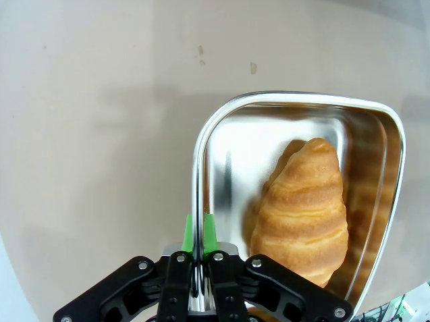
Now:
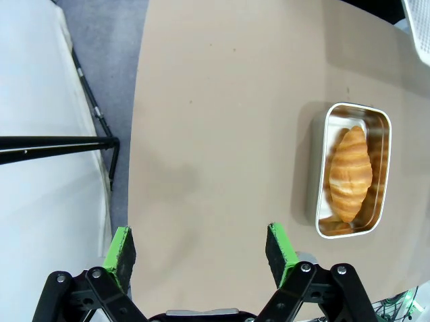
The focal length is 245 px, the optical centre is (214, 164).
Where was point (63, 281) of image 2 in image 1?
on the gripper
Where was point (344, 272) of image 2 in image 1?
on the gripper
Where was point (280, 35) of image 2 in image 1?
[94, 8]
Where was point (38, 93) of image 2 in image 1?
out of view
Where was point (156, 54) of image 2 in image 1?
out of view
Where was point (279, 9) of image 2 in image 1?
out of view
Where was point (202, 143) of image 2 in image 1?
[27, 159]
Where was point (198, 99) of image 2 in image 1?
[18, 113]
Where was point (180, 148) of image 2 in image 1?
[13, 167]
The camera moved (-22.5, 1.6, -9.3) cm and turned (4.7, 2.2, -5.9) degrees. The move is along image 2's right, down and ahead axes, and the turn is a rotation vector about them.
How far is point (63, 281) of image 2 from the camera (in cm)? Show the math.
In image 1: it moves with the camera, so can't triangulate
Depth ≈ 8.2 cm
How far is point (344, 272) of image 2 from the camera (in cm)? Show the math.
In image 1: it moves with the camera, so can't triangulate
Depth ≈ 8.8 cm
